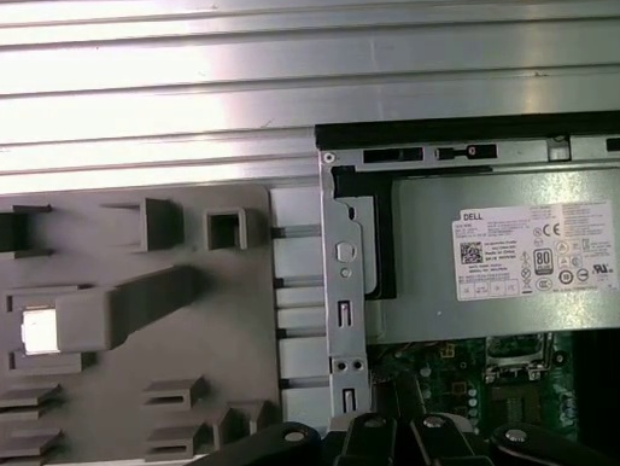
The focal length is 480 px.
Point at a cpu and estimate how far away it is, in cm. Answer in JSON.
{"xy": [37, 332], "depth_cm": 35.4}
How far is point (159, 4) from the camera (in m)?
0.386
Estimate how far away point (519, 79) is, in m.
0.391
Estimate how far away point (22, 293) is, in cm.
35.7
